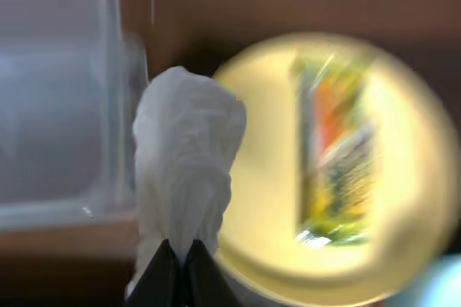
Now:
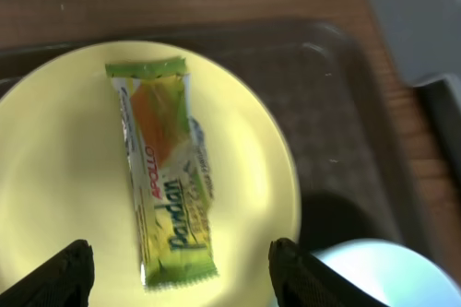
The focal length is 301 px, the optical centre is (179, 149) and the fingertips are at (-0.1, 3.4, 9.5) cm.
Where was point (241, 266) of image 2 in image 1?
[383, 245]
